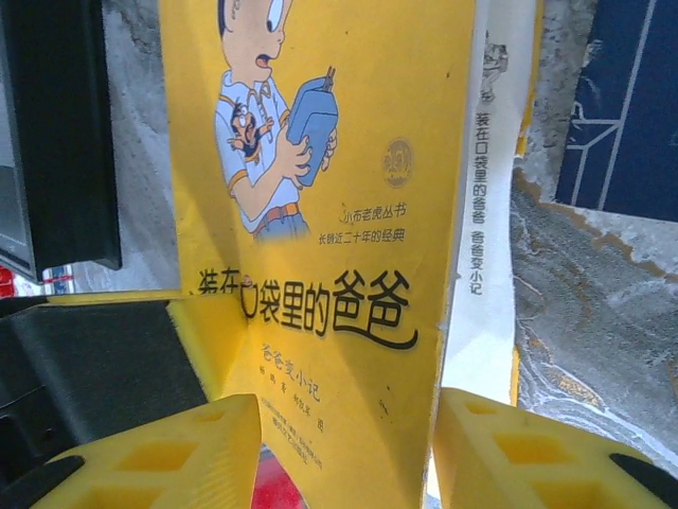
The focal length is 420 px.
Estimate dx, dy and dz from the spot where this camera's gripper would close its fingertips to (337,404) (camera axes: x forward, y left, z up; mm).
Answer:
(12, 2, -3)

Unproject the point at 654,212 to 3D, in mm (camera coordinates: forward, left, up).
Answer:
(84, -64, 9)

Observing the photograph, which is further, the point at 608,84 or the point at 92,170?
the point at 92,170

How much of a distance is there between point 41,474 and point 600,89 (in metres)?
0.123

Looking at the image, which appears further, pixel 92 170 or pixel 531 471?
pixel 92 170

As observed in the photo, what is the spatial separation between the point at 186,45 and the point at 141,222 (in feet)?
0.338

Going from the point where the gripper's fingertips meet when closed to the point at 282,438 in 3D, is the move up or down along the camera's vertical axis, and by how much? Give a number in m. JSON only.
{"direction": "down", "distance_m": 0.023}

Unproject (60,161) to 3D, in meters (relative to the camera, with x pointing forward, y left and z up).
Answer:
(0.211, 0.144, 0.048)

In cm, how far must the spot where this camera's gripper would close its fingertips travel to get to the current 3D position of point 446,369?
4.7

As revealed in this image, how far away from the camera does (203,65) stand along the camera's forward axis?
14.9 cm

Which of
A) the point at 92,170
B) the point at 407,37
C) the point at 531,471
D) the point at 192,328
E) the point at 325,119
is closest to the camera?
the point at 531,471

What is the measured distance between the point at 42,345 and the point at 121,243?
0.149 meters

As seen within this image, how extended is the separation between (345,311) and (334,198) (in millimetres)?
28

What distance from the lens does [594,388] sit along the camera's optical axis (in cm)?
10.4

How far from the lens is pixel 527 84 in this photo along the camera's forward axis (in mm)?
102

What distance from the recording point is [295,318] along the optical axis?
0.119 m

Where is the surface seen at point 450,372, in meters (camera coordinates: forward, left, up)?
(0.127, -0.034, -0.036)

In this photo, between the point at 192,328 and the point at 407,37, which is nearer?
the point at 407,37

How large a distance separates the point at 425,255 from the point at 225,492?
0.056 meters

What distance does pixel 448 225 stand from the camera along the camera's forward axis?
0.078 metres

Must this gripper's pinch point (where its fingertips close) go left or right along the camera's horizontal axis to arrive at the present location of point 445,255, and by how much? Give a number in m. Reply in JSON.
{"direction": "right", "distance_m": 0.019}

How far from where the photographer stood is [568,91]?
0.097 m

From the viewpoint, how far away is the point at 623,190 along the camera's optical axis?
0.086 m

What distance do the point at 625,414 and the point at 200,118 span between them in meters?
0.163

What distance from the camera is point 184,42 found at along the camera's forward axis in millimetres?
155

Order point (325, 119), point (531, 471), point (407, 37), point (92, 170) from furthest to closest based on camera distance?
point (92, 170) → point (325, 119) → point (407, 37) → point (531, 471)

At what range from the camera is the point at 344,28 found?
0.311 feet
